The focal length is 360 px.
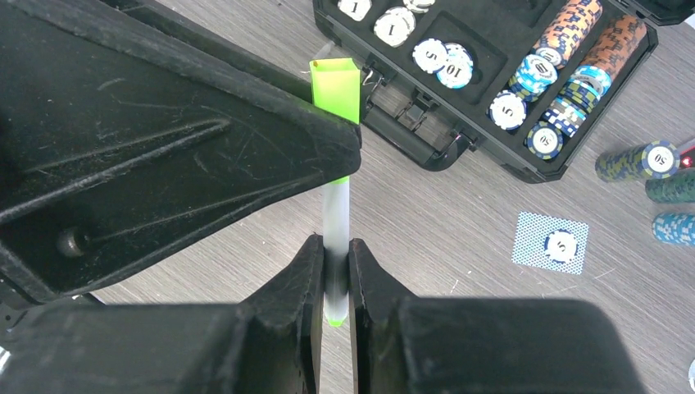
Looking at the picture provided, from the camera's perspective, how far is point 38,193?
0.233 ft

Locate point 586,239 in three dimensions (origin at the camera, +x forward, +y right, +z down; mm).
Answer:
(429, 297, 46)

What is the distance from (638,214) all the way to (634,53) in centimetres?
18.9

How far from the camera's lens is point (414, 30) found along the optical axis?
0.384 m

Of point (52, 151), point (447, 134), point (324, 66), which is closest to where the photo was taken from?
point (52, 151)

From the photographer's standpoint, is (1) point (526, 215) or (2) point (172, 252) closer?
(2) point (172, 252)

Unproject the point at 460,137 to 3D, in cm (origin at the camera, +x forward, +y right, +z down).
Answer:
(38.8, 12.8, -7.0)

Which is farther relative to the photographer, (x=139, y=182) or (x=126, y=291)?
(x=126, y=291)

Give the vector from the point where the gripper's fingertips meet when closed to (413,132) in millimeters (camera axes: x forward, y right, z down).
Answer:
(263, 85, -98)

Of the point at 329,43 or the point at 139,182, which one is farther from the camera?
the point at 329,43

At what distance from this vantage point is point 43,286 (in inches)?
2.93

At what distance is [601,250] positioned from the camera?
0.429 metres

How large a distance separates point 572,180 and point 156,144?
0.478 metres

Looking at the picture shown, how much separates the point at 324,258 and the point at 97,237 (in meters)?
0.068

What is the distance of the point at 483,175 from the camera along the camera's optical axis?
0.430 m

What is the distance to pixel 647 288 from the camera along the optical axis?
1.404ft

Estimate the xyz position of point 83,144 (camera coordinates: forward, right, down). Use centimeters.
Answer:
(7.5, -5.6, -1.2)

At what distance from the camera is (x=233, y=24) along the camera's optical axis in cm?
43.2

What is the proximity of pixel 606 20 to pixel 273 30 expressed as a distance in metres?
0.376

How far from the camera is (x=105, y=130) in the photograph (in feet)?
0.246

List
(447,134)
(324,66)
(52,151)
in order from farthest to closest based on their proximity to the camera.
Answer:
(447,134)
(324,66)
(52,151)

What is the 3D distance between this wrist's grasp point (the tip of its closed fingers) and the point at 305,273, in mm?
49

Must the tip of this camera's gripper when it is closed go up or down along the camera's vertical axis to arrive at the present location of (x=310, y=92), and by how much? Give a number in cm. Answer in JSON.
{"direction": "up", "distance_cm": 4.9}

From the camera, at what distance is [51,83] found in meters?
0.068

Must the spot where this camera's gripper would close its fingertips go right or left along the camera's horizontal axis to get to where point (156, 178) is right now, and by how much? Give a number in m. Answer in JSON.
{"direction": "left", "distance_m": 0.041}

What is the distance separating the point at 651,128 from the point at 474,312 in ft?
1.817

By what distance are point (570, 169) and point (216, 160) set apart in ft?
1.525
